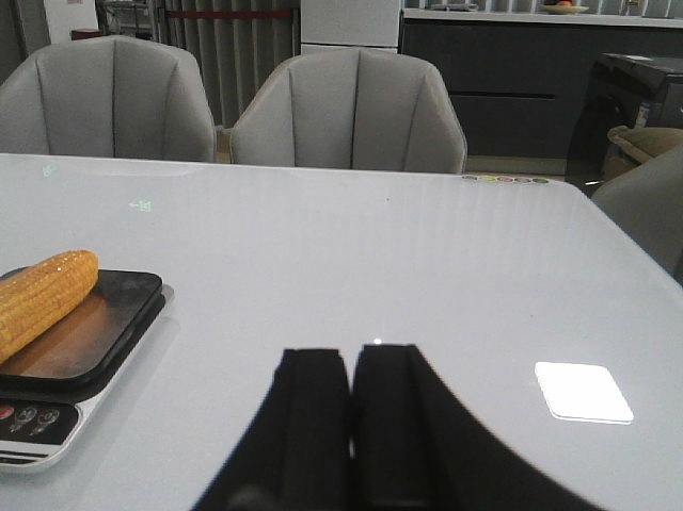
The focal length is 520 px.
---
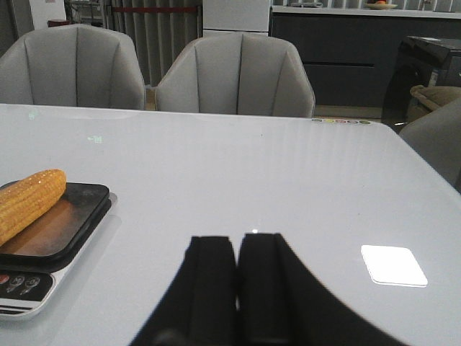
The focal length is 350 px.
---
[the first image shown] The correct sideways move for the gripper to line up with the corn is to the left.
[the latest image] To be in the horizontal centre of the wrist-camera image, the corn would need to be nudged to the right.
